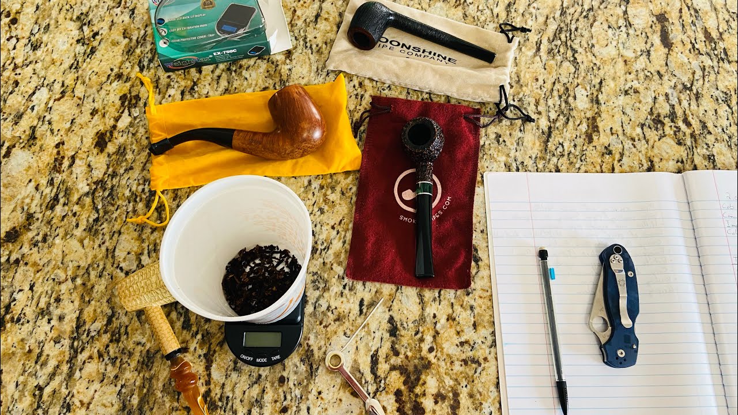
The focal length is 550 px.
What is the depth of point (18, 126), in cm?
53.7
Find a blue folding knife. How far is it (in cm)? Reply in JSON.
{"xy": [617, 309], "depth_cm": 45.4}
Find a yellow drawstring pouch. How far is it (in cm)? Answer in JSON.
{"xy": [244, 118], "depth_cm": 53.1}
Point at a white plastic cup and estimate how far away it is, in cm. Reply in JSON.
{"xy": [229, 235], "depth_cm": 46.2}
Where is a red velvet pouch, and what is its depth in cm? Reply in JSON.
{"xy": [398, 196], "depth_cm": 50.3}
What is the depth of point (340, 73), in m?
0.549
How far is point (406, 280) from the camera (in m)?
0.480
